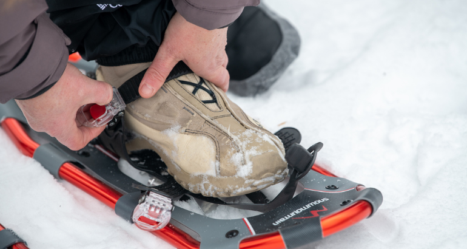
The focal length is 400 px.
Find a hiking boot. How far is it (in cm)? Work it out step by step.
Position in the image: (201, 135)
Opposite edges: (96, 73), (279, 181)
Size in pixels = sqrt((279 - 96)**2 + (181 - 73)**2) = 212 px
Physical size ~ 26.3 cm
Depth = focal length * physical size / size in pixels = 400 * 26.3 / 212 = 49.6 cm
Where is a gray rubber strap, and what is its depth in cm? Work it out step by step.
Position in the image: (51, 158)
Opposite edges: (36, 149), (62, 164)
Size in pixels = sqrt((62 - 36)**2 + (164 - 149)**2) = 30 px
Physical size ~ 4.4 cm
Depth = focal length * physical size / size in pixels = 400 * 4.4 / 30 = 58.7 cm
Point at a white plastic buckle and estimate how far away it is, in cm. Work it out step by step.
Position in the image: (99, 112)
Opposite edges: (78, 121), (124, 102)
Size in pixels = sqrt((124 - 78)**2 + (121 - 102)**2) = 50 px
Physical size ~ 6.4 cm
Depth = focal length * physical size / size in pixels = 400 * 6.4 / 50 = 51.2 cm
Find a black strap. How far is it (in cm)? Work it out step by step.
Position in the image: (136, 80)
Opposite edges: (120, 93), (187, 66)
Size in pixels = sqrt((187 - 120)**2 + (93 - 66)**2) = 72 px
Physical size ~ 9.3 cm
Depth = focal length * physical size / size in pixels = 400 * 9.3 / 72 = 51.7 cm
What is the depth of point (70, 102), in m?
0.437
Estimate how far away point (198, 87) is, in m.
0.518
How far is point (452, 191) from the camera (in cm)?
51.0
